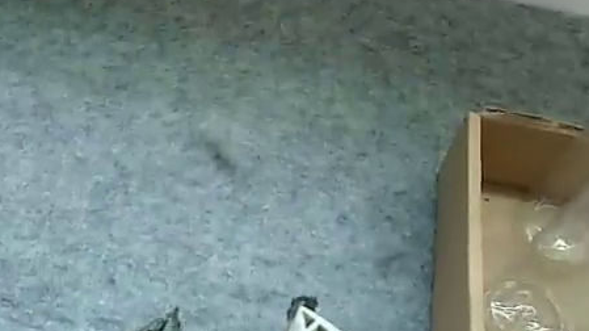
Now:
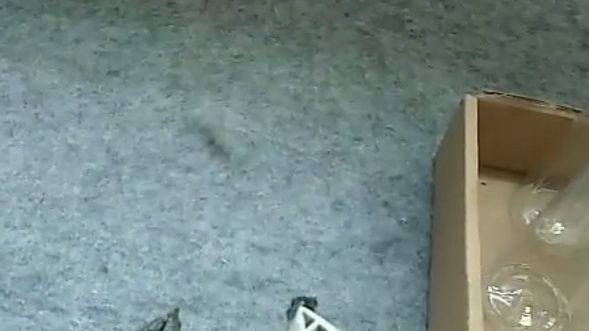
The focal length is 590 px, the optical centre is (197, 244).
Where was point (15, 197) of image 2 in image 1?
[24, 208]
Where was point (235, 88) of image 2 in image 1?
[242, 103]
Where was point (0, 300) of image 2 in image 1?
[9, 310]
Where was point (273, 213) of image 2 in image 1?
[278, 227]
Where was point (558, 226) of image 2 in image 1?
[560, 243]
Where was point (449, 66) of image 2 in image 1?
[452, 83]
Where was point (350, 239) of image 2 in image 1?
[355, 253]
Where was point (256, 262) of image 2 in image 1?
[261, 274]
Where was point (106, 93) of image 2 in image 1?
[115, 107]
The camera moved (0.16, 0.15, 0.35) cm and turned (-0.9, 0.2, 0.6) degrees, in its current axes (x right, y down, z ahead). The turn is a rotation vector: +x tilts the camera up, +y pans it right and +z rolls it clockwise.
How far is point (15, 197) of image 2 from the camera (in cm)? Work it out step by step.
Same point in image 1: (24, 208)
Lens distortion: small
Corrected for the turn = (24, 208) rotated by (0.9, -0.2, -0.6) degrees = (21, 200)
Shift in x = 21 − 15 = 6 px, too small to triangulate
Estimated depth ≈ 26.8 cm
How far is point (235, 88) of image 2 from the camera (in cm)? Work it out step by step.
Same point in image 1: (242, 103)
Lens distortion: small
Corrected for the turn = (242, 103) rotated by (0.9, -0.2, -0.6) degrees = (239, 93)
Shift in y = 93 − 88 = 5 px, too small to triangulate
Estimated depth ≈ 31.3 cm
